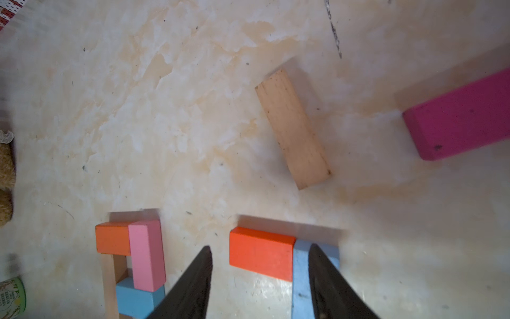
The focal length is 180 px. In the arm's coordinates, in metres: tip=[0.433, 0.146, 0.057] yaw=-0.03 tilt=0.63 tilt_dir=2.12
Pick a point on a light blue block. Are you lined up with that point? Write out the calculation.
Light blue block: at (300, 276)
Spot straight below the gripper: (277, 233)
Offset right in the image ≈ 0.017 m
Offset up in the image ≈ -0.022 m
Image right, in the arm's axes = (cos(yaw), sin(yaw)) = (cos(-0.03), sin(-0.03)) = (1.000, -0.030)
Image up, in the arm's axes = (-sin(yaw), cos(yaw)) = (0.030, 1.000)
Move = offset right × image right + offset up × image up = 0.017 × (1.000, -0.030) + (-0.022) × (0.030, 1.000) = (0.016, -0.023) m
Goal = tip + move = (0.433, 0.146) + (0.016, -0.023) = (0.449, 0.123) m
Length of the move = √(0.016² + (-0.023)²) = 0.028 m
Lined up (within 0.02 m)? 0.028 ≥ 0.02, so no
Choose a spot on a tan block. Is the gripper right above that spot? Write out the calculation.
Tan block: at (294, 129)
Spot straight below the gripper: (277, 233)
Offset right in the image ≈ 0.015 m
Offset up in the image ≈ 0.068 m
Image right, in the arm's axes = (cos(yaw), sin(yaw)) = (cos(-0.03), sin(-0.03)) = (1.000, -0.030)
Image up, in the arm's axes = (-sin(yaw), cos(yaw)) = (0.030, 1.000)
Move = offset right × image right + offset up × image up = 0.015 × (1.000, -0.030) + 0.068 × (0.030, 1.000) = (0.017, 0.068) m
Goal = tip + move = (0.433, 0.146) + (0.017, 0.068) = (0.450, 0.214) m
Length of the move = √(0.017² + 0.068²) = 0.070 m
Lined up (within 0.02 m)? 0.070 ≥ 0.02, so no
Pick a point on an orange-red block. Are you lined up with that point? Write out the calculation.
Orange-red block: at (262, 252)
Spot straight below the gripper: (277, 233)
Offset right in the image ≈ -0.010 m
Offset up in the image ≈ -0.013 m
Image right, in the arm's axes = (cos(yaw), sin(yaw)) = (cos(-0.03), sin(-0.03)) = (1.000, -0.030)
Image up, in the arm's axes = (-sin(yaw), cos(yaw)) = (0.030, 1.000)
Move = offset right × image right + offset up × image up = -0.010 × (1.000, -0.030) + (-0.013) × (0.030, 1.000) = (-0.010, -0.013) m
Goal = tip + move = (0.433, 0.146) + (-0.010, -0.013) = (0.423, 0.133) m
Length of the move = √((-0.010)² + (-0.013)²) = 0.016 m
Lined up (within 0.02 m)? 0.016 < 0.02, so yes
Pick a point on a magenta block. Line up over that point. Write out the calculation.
Magenta block: at (463, 116)
Spot straight below the gripper: (277, 233)
Offset right in the image ≈ 0.097 m
Offset up in the image ≈ 0.068 m
Image right, in the arm's axes = (cos(yaw), sin(yaw)) = (cos(-0.03), sin(-0.03)) = (1.000, -0.030)
Image up, in the arm's axes = (-sin(yaw), cos(yaw)) = (0.030, 1.000)
Move = offset right × image right + offset up × image up = 0.097 × (1.000, -0.030) + 0.068 × (0.030, 1.000) = (0.099, 0.065) m
Goal = tip + move = (0.433, 0.146) + (0.099, 0.065) = (0.532, 0.211) m
Length of the move = √(0.099² + 0.065²) = 0.118 m
Lined up before moving (within 0.02 m)? 0.118 ≥ 0.02, so no
